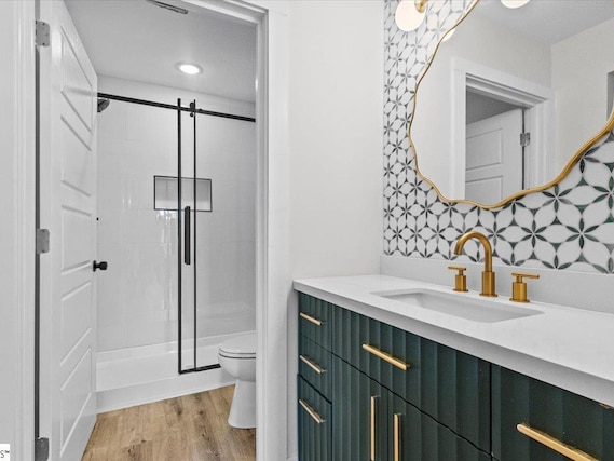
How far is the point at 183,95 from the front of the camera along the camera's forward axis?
2.93m

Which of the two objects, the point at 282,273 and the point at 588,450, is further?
the point at 282,273

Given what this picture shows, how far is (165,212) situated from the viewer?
2.90 meters

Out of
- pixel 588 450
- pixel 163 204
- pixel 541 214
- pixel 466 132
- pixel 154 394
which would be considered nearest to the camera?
pixel 588 450

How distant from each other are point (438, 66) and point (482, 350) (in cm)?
127

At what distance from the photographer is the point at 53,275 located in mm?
1232

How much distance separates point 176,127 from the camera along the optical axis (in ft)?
9.51

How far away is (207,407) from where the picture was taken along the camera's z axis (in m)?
2.16

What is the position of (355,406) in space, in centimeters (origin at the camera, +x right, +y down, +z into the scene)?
(15, 55, 109)

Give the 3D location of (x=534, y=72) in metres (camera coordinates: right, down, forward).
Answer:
(0.76, -0.53, 1.17)

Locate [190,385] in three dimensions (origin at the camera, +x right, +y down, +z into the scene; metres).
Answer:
(-0.81, 1.08, 2.38)

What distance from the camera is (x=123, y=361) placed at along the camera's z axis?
2670 mm

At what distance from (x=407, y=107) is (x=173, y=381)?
2227 mm

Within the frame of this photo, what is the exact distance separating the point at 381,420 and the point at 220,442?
119cm

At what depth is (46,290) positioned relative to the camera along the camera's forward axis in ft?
3.94

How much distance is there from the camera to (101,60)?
2.42 m

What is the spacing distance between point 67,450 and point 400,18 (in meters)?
2.41

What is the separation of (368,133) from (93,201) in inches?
60.6

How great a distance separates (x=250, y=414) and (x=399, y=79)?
196cm

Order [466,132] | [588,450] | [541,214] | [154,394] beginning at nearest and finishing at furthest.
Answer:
1. [588,450]
2. [541,214]
3. [466,132]
4. [154,394]

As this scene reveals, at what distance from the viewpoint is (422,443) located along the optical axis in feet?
2.74

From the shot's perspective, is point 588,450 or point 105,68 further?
point 105,68

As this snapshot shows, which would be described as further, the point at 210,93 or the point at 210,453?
the point at 210,93
